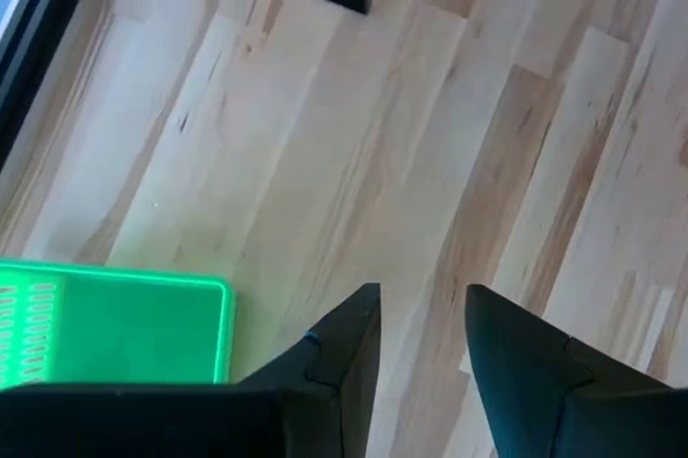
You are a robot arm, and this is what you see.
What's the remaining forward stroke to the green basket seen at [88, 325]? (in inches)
6.1 in
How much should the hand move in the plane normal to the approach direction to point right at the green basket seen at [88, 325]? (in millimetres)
left 229 mm, down 107 mm
